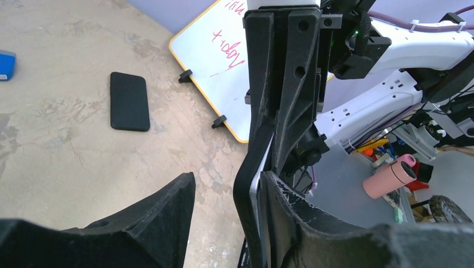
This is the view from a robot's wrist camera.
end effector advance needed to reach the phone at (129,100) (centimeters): 30.1
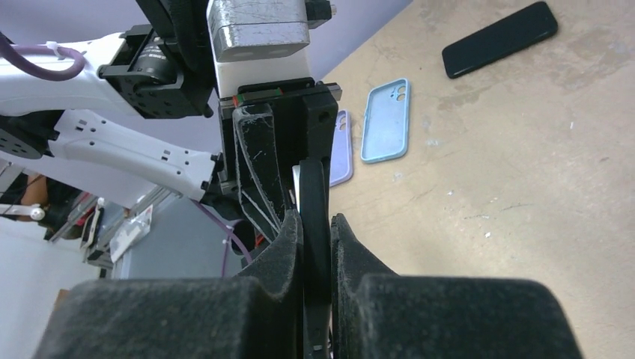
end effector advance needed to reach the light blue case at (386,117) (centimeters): 33.9
